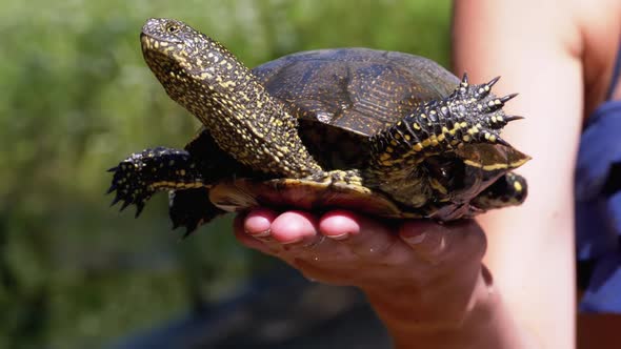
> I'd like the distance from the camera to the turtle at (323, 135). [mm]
Around 475 mm
